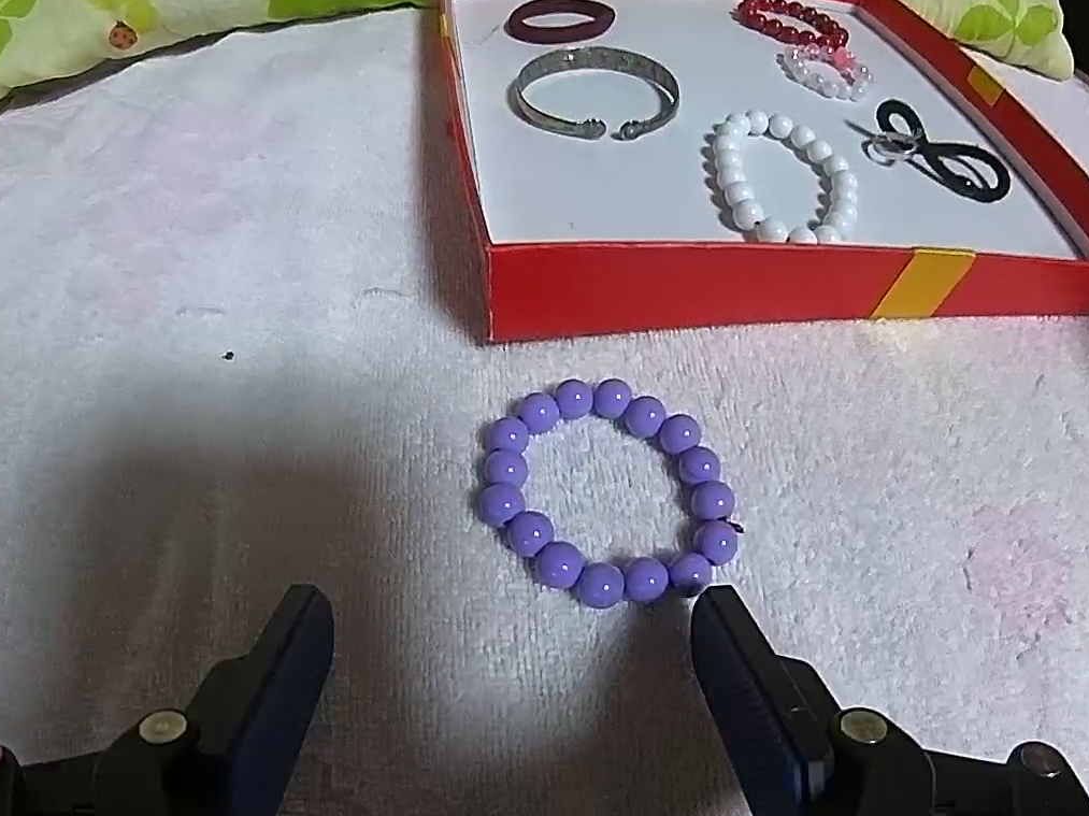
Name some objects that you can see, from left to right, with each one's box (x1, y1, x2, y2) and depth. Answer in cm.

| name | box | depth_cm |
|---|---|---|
| purple bead bracelet | [476, 378, 740, 609] | 14.1 |
| silver cuff bracelet | [506, 46, 679, 141] | 24.0 |
| white bead bracelet | [711, 110, 858, 244] | 19.9 |
| black cord bracelet | [849, 99, 1012, 203] | 22.3 |

